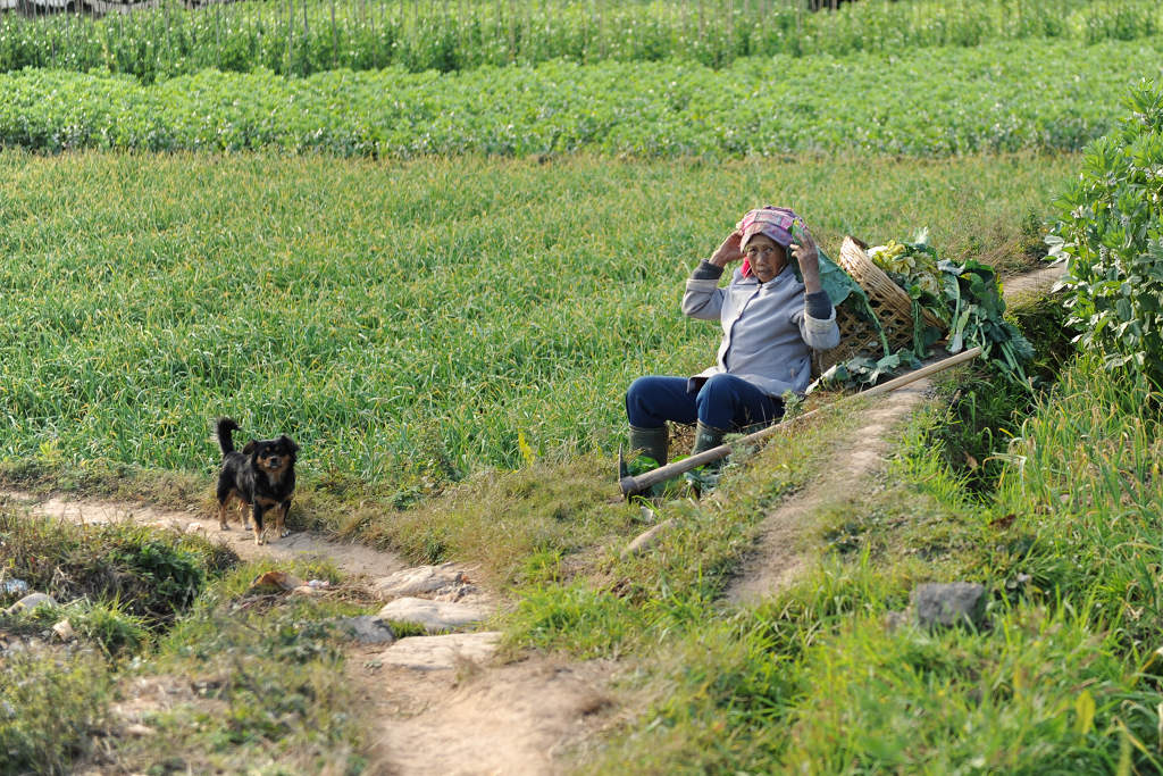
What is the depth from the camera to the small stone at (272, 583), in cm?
1004.7
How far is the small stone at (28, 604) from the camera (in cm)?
955.5
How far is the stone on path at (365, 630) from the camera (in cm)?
917.2
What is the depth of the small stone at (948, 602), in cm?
763.7
